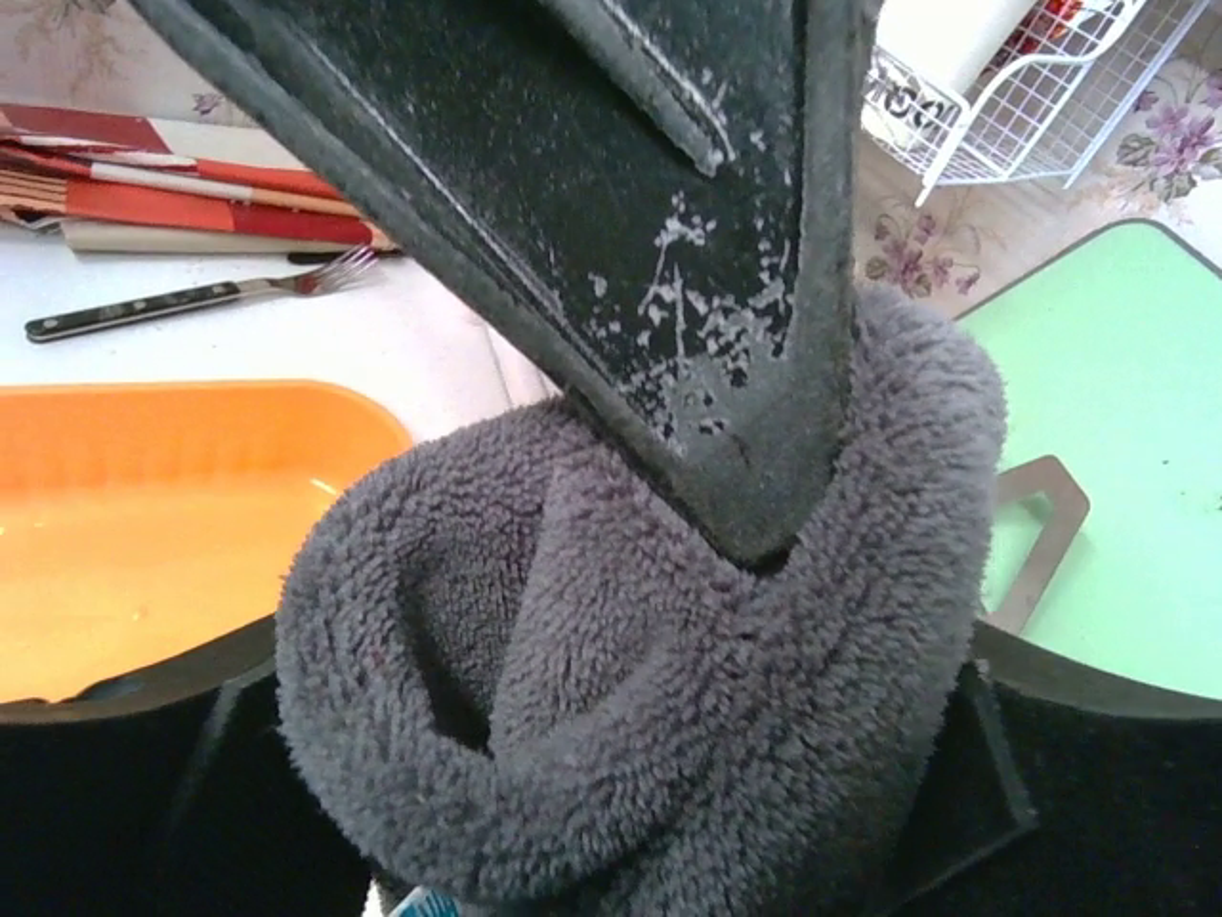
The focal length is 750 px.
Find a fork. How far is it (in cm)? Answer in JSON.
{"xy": [319, 281], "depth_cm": 52.8}
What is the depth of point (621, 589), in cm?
7.4
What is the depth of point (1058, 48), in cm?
44.8
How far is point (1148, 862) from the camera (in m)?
0.052
